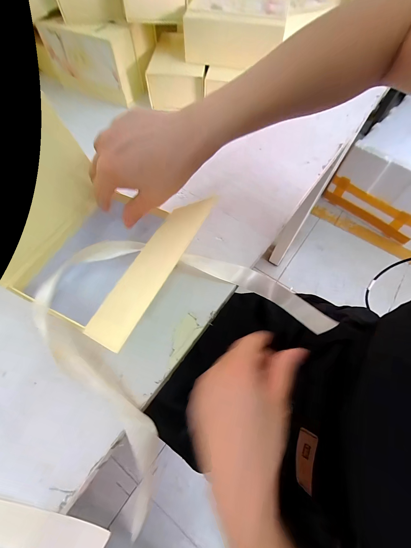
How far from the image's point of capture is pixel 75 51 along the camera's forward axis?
428 mm

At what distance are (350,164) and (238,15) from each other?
97.2 centimetres

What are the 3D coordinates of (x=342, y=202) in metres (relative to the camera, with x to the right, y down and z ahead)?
(0.734, -0.381, 1.289)

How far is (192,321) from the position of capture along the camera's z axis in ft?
0.91

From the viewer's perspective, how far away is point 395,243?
47.69 inches

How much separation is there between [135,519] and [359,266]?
125.8cm

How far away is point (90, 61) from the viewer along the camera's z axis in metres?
0.43

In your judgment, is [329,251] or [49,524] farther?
[329,251]

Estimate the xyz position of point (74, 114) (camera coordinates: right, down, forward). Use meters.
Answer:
(-0.257, -0.313, 0.473)

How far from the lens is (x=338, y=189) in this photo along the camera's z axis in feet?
4.11

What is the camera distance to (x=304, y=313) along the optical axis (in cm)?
32.0

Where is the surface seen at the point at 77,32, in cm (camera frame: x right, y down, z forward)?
(-21.2, -39.9, 39.8)

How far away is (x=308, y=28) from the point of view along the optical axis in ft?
0.68

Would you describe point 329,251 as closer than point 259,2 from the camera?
No

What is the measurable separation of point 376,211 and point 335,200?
200 millimetres

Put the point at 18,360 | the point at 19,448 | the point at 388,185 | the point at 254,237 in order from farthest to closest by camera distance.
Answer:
the point at 388,185, the point at 254,237, the point at 18,360, the point at 19,448

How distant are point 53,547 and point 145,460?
0.09 m

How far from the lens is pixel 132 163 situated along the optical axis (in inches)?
7.99

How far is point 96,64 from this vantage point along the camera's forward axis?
1.404 feet

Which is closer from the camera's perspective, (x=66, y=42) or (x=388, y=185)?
(x=66, y=42)

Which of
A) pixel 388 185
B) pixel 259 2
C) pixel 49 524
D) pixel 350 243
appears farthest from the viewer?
pixel 350 243

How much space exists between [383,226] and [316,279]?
0.45 meters

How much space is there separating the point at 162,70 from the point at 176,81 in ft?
0.09
